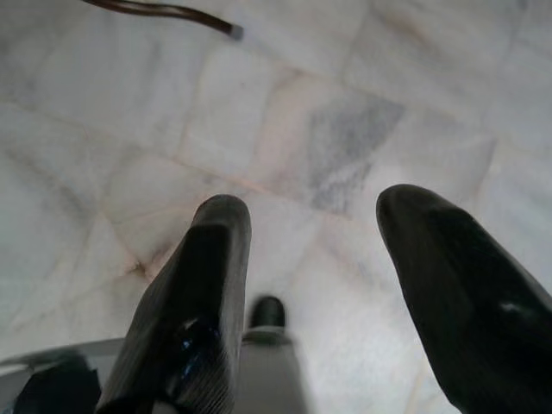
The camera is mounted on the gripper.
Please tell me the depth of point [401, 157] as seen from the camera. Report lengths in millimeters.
Roughly 656mm from the viewpoint.
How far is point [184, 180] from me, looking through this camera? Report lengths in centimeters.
The camera is 67.7cm from point [184, 180].
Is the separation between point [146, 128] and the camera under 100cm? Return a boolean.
True
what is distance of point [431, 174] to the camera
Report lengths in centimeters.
Maybe 64.9cm.
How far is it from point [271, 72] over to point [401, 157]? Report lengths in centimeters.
roughly 30.0cm
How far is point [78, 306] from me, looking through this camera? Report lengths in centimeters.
Depth: 66.2cm.
